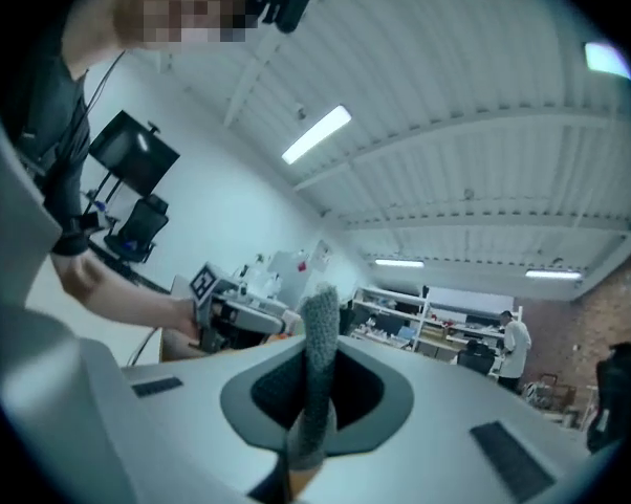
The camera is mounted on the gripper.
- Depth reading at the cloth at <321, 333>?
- Approx. 0.09 metres
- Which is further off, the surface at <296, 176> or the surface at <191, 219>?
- The surface at <296, 176>
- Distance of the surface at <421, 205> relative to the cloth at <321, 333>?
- Approx. 2.80 metres
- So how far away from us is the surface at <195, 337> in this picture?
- Approx. 0.22 metres
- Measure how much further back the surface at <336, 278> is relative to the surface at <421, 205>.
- Approx. 1.61 metres
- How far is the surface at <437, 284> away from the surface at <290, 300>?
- Approx. 3.85 metres
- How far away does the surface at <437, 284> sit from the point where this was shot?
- Approx. 3.58 metres
